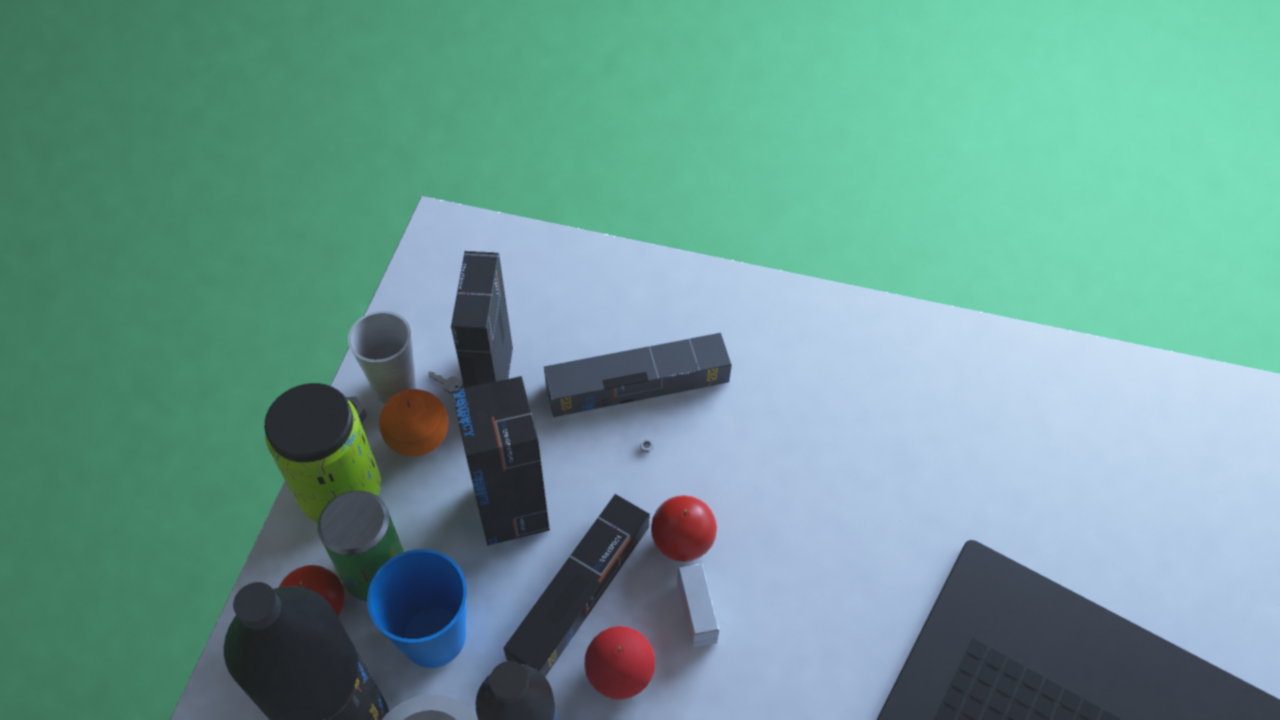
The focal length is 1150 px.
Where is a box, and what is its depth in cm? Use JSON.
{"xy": [503, 459], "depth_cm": 105.0}
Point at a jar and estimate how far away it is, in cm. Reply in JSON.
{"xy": [319, 446], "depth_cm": 108.1}
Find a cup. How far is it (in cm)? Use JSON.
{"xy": [421, 606], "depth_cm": 113.8}
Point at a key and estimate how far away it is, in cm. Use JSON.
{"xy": [448, 382], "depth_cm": 129.3}
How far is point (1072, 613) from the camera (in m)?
1.142
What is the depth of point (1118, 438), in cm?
126.6
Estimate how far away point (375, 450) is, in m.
1.248
